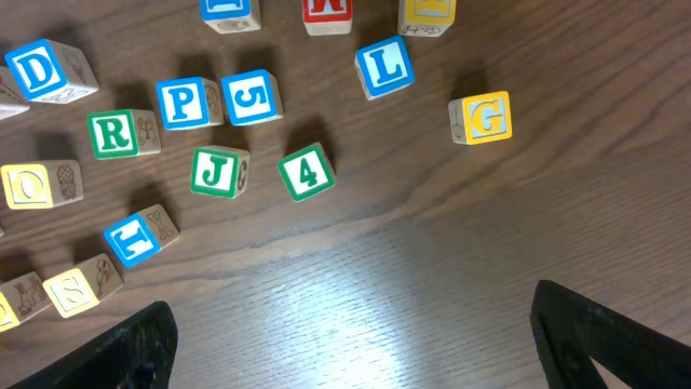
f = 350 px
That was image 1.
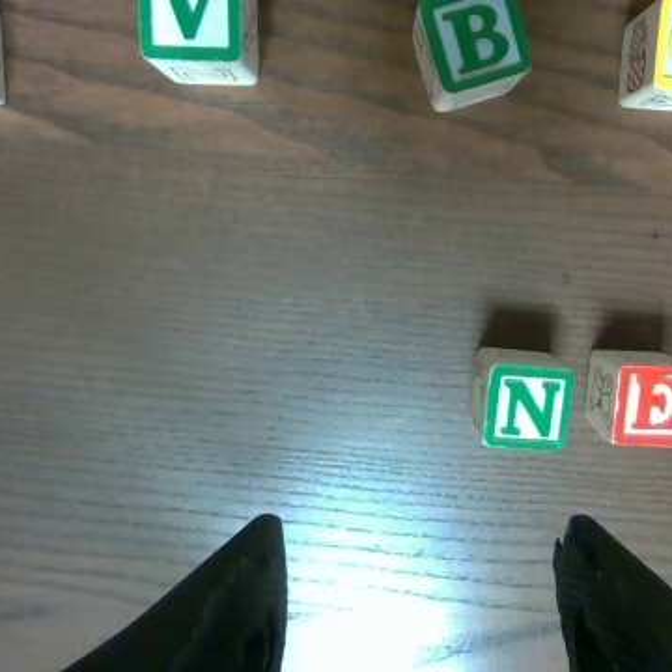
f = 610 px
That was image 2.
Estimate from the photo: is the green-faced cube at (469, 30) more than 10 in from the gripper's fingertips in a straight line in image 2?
no
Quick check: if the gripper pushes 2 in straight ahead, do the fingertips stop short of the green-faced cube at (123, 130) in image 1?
yes
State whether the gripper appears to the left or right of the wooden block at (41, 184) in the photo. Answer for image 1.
right
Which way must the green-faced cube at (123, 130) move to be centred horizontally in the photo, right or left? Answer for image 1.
right
